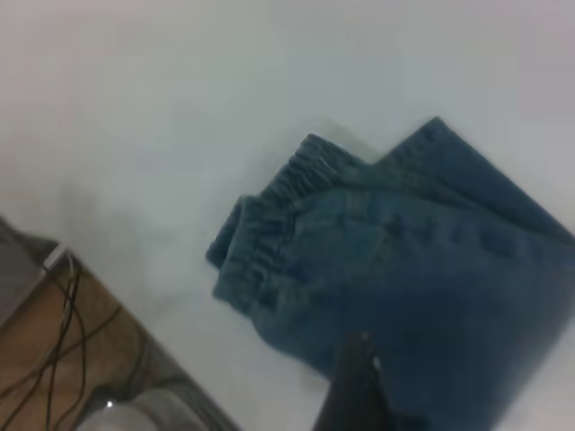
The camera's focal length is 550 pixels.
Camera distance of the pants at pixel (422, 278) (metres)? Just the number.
0.459
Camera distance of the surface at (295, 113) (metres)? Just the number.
0.511
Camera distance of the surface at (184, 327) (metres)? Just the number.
0.505
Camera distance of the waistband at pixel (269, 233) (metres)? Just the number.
0.489
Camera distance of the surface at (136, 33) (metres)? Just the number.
0.543
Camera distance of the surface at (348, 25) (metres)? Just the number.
0.513
